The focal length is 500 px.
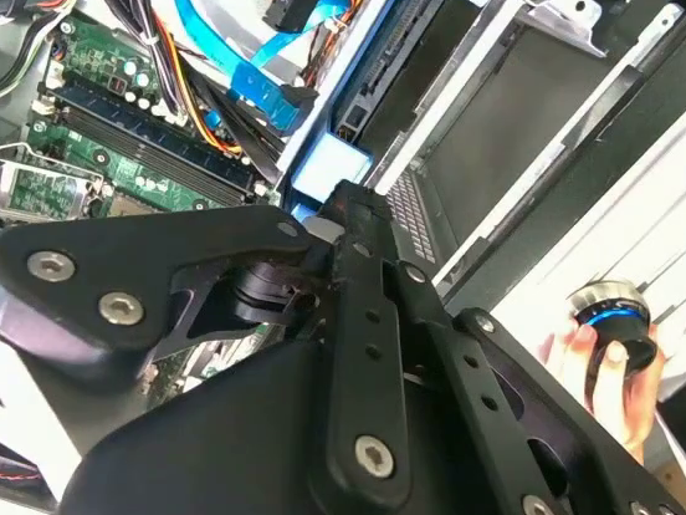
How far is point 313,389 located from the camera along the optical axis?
0.078 metres

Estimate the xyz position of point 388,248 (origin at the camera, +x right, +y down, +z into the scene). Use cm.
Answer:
(1.2, -0.3, 13.1)

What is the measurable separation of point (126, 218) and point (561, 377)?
1.295 ft

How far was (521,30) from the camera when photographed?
30.1 centimetres

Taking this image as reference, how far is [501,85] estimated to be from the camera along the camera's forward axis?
0.952 feet

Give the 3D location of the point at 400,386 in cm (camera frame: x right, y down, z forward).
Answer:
(0.9, 2.0, 7.8)

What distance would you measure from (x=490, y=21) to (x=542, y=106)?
0.075 metres

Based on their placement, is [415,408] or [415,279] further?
[415,279]

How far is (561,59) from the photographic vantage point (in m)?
0.232

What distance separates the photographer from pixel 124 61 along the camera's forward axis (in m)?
0.301

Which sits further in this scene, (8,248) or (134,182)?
(134,182)

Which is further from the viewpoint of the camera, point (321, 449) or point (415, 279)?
point (415, 279)

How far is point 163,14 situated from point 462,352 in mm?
303

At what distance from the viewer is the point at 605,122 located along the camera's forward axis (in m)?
0.167

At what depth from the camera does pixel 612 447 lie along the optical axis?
9.5 centimetres

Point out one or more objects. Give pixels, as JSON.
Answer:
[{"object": "thin light-blue cable", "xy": [199, 31]}]

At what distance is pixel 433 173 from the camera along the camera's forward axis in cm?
32.9

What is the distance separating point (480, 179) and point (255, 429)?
0.223m
